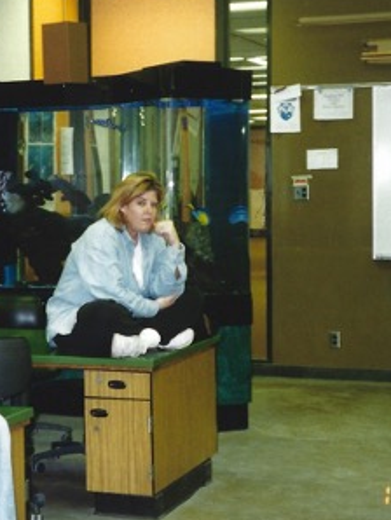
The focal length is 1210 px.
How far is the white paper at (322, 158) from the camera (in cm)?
933.6
